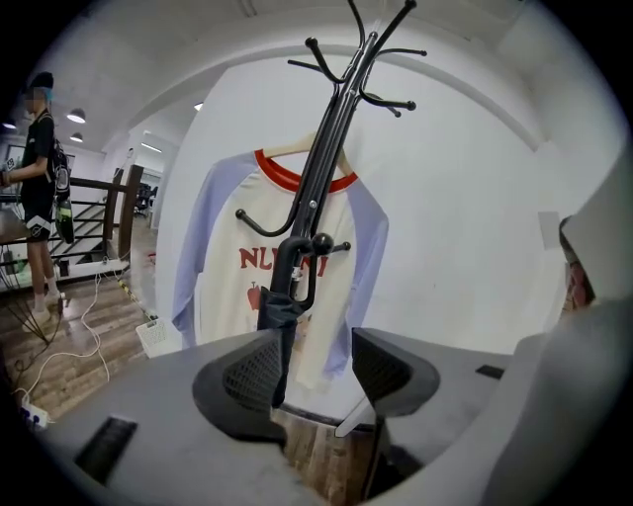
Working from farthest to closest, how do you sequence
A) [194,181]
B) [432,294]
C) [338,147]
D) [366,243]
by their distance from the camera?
[194,181] > [432,294] > [366,243] > [338,147]

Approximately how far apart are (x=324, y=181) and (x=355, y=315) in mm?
329

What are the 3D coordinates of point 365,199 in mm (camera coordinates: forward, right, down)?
(341, 116, -129)

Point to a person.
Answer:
(45, 189)

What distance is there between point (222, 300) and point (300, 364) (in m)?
0.307

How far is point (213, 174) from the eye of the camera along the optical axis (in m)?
0.251

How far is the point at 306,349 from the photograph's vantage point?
394mm

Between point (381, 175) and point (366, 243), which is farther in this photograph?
point (381, 175)

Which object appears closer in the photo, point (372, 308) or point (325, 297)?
point (325, 297)

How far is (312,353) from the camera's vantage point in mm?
394

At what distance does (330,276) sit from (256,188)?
260 millimetres

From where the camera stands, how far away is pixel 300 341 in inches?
15.42

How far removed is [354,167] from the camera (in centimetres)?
52.0

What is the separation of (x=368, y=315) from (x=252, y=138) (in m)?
0.951

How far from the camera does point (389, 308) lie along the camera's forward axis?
52.8 cm

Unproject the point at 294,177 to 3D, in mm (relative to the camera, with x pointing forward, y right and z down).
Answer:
(296, -49, -160)

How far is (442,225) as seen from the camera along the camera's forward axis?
1.598ft

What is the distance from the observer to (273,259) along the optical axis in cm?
30.5
